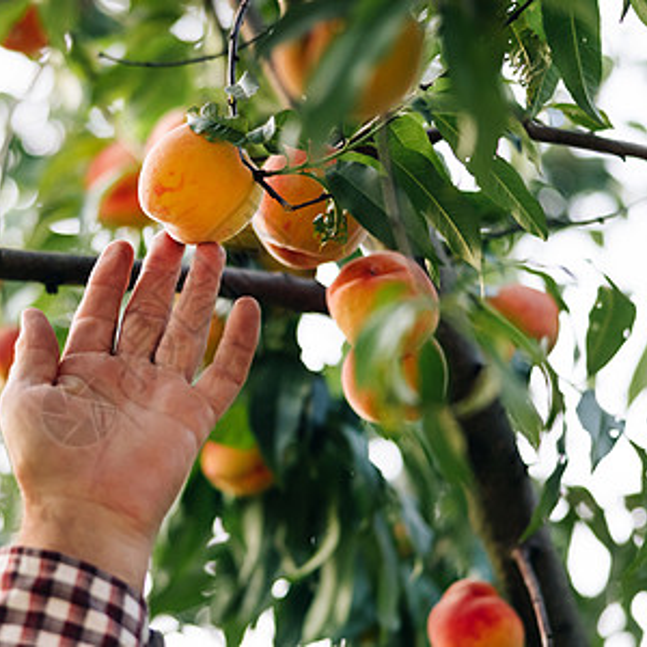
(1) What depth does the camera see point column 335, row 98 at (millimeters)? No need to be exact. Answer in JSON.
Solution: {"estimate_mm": 712}
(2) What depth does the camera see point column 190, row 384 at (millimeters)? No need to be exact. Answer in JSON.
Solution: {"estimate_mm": 1103}
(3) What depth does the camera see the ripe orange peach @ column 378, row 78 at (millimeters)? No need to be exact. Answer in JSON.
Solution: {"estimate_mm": 896}
